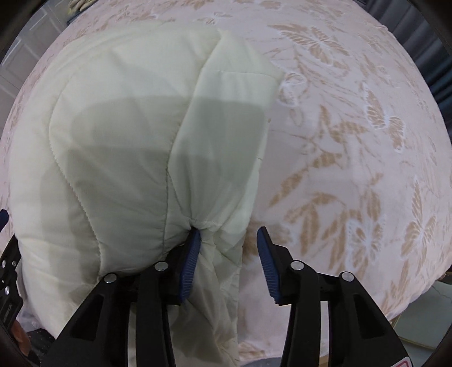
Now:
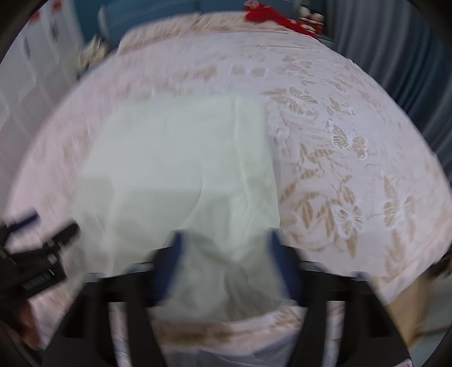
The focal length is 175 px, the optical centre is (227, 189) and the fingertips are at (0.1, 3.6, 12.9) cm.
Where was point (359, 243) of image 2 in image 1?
[364, 279]
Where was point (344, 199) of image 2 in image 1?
[367, 211]
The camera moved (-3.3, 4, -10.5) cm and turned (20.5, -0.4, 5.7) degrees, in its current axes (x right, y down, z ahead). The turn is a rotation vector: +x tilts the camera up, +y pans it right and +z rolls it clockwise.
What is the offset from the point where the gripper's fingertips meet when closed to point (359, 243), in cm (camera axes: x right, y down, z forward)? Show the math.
Match in image 1: (364, 279)
Lens distortion: too large to triangulate
Estimated depth ≈ 19.0 cm
Right of the camera ≈ 19.1 cm
Down from the camera ≈ 7.8 cm
From the fingertips = (right, down, depth) - fingertips = (19.1, 7.8, 19.0) - (0.1, 3.6, 12.9) = (19.0, 4.2, 6.1) cm
Between the fingers? no
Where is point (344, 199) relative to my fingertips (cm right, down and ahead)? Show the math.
Match in image 1: (367, 211)
Lens distortion: large, but it mostly cancels out here
With the camera's turn undone = (367, 211) rotated by (-20.5, 0.4, -5.7) degrees = (389, 264)
Disparity in y = 264 - 199 = 65 px
Pixels from centre = 264 - 189 = 75 px
Depth = (focal length * move down - pixels from centre * move ahead) / disparity = (175 * 4 - 75 * (-10.5)) / 65 = (700 - (-787.5)) / 65 = 1487.5 / 65 = 22.9 cm
Right of the camera ≈ 18.4 cm
Down from the camera ≈ 1.5 cm
From the fingertips = (right, down, depth) - fingertips = (18.4, 1.5, 22.9) - (0.1, 3.6, 12.9) = (18.3, -2.1, 10.0) cm
Between the fingers? no
